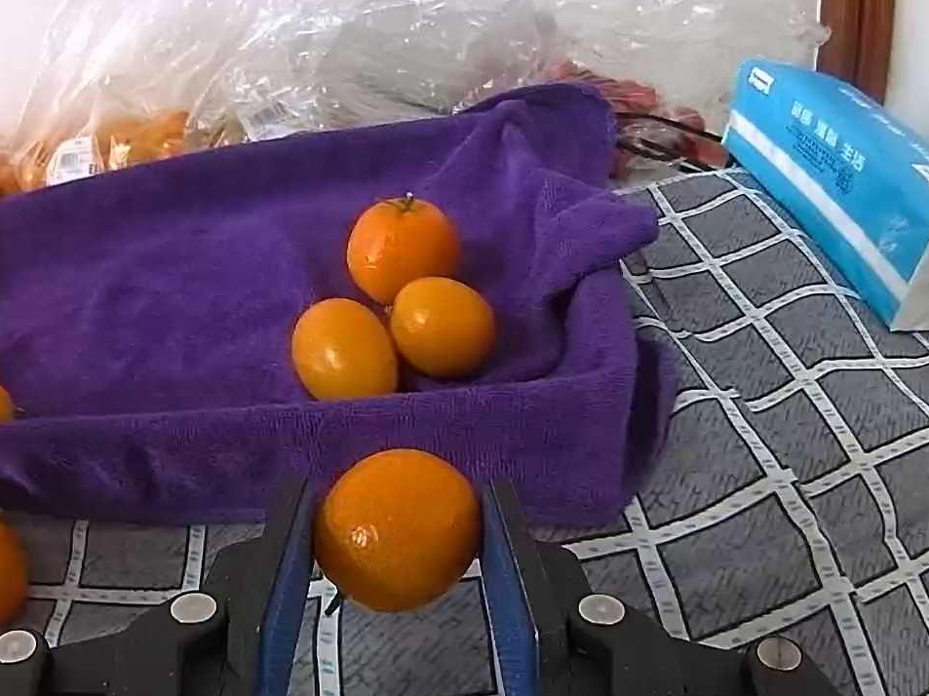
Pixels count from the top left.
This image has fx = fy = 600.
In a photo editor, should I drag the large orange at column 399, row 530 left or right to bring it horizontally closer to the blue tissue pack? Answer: Right.
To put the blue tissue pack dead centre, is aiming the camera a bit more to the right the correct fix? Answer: Yes.
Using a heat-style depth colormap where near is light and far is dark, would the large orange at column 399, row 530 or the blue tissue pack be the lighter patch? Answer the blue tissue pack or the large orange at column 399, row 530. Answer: The large orange.
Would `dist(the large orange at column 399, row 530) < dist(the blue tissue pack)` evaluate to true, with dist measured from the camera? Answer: Yes.
